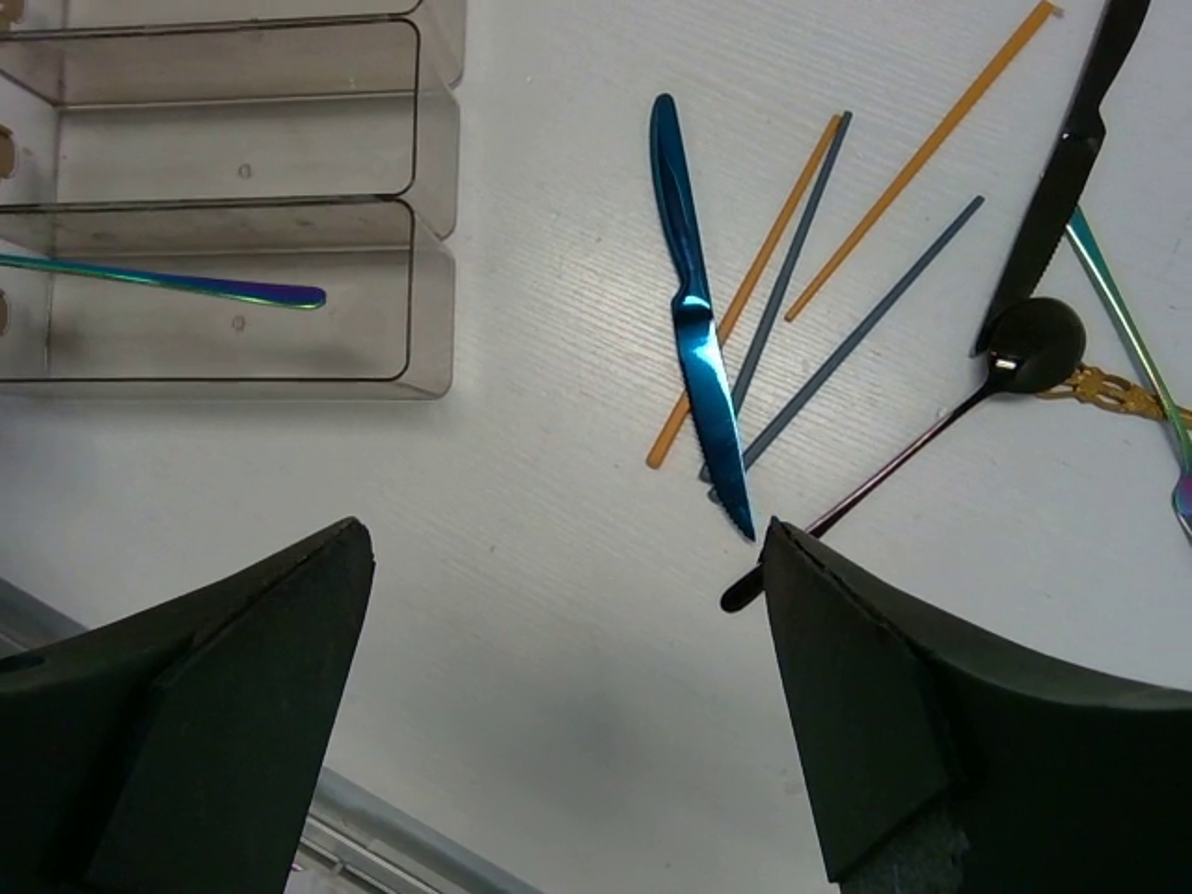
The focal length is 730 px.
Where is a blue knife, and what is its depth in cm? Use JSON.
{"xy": [701, 362], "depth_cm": 34.3}
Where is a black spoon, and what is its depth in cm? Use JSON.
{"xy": [1036, 339], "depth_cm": 32.6}
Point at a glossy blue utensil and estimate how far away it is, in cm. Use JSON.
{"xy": [257, 293], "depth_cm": 37.4}
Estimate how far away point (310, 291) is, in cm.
37.0
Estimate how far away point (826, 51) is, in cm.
34.9
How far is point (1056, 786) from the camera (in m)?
0.056
